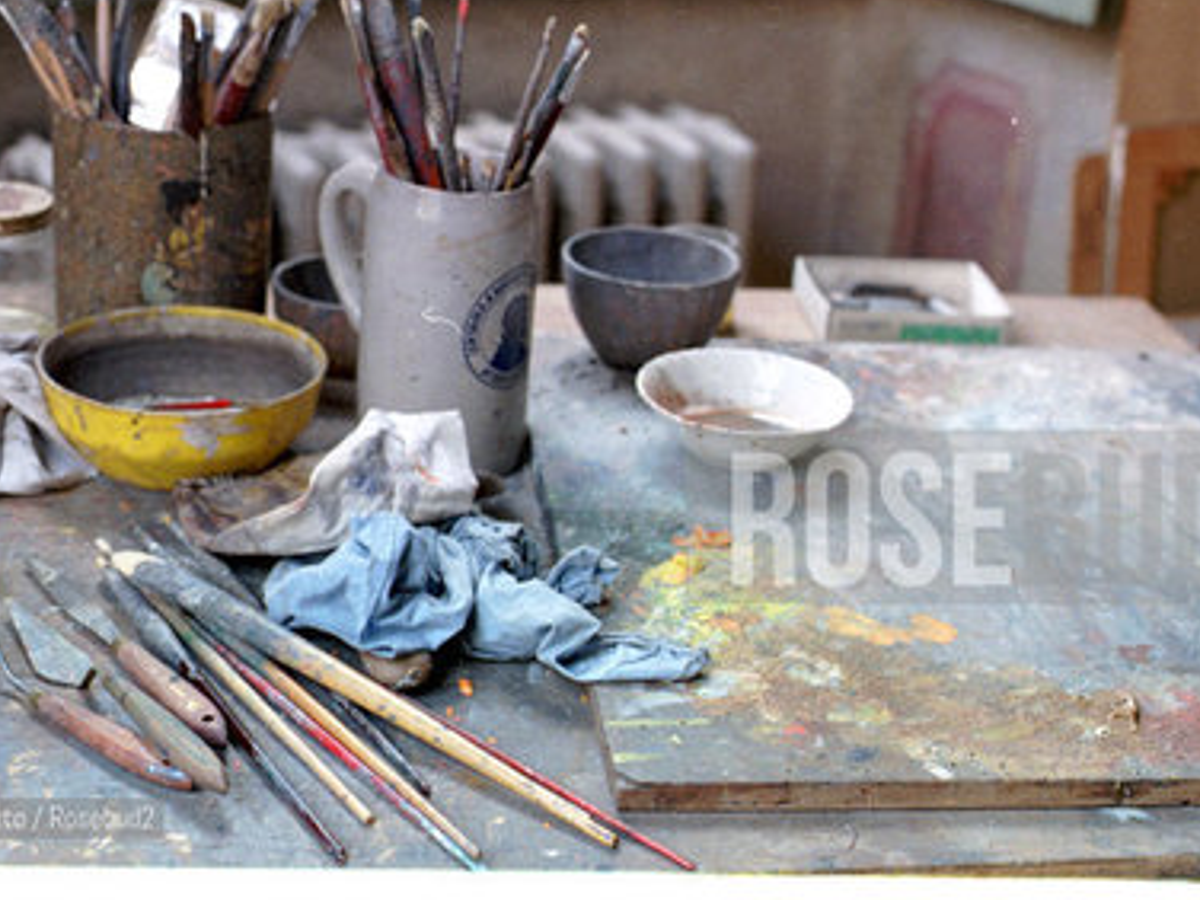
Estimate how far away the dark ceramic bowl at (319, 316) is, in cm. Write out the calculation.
Edge pixels: (287, 259), (338, 379)
True span across the view ≈ 11.8 cm
Span in pixels = √((338 − 287)² + (379 − 259)²) = 130 px
Focal length ≈ 1660 px
Depth = focal length × true span / span in pixels = 1660 × 11.8 / 130 = 150.7 cm
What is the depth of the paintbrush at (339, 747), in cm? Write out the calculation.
Edge pixels: (217, 638), (484, 867)
True span across the view ≈ 22.0 cm
Span in pixels = √((484 − 217)² + (867 − 638)²) = 352 px
Depth = focal length × true span / span in pixels = 1660 × 22.0 / 352 = 103.8 cm
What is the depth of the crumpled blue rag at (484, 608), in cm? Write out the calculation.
Edge pixels: (261, 592), (705, 650)
True span across the view ≈ 30.6 cm
Span in pixels = √((705 − 261)² + (650 − 592)²) = 448 px
Depth = focal length × true span / span in pixels = 1660 × 30.6 / 448 = 113.4 cm
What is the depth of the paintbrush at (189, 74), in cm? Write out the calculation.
Edge pixels: (189, 14), (189, 136)
True span across the view ≈ 10.0 cm
Span in pixels = 136 − 14 = 122 px
Depth = focal length × true span / span in pixels = 1660 × 10.0 / 122 = 136.1 cm
